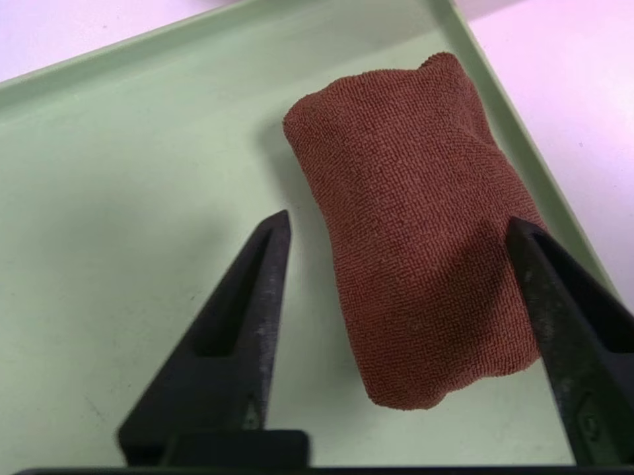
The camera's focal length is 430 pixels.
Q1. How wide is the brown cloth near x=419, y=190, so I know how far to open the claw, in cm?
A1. Something like 7.4 cm.

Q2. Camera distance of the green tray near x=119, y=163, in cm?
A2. Around 19.4 cm.

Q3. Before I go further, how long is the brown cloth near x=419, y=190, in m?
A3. I'd put the brown cloth near x=419, y=190 at 0.110 m.

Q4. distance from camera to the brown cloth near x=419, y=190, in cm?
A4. 13.7 cm.

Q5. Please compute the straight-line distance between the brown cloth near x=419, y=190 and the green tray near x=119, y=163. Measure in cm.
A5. Just about 14.4 cm.

